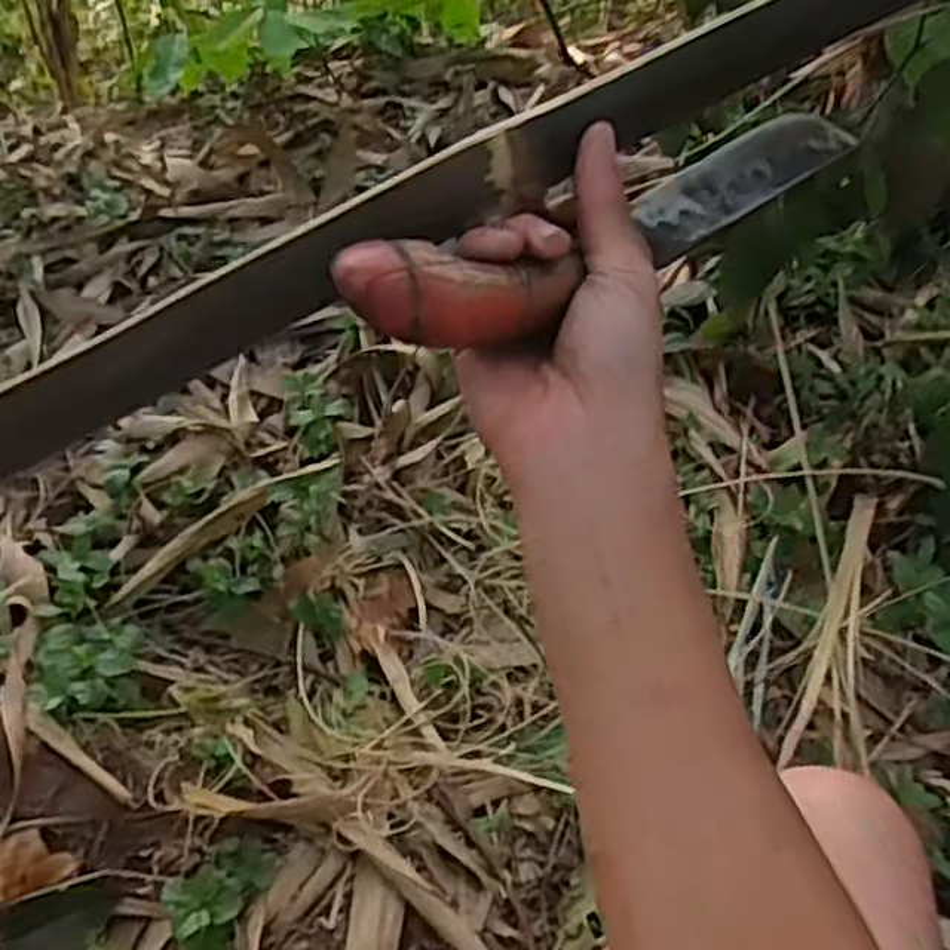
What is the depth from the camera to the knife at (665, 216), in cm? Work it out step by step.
Opposite edges: (341, 296), (856, 142)
Physical size across the view ≈ 23.8 cm
Apparent size = √((856 − 341)² + (296 − 142)²) = 538 px
Focal length ≈ 980 px
Distance from the camera = focal length × physical size / apparent size = 980 × 23.8 / 538 = 43.4 cm
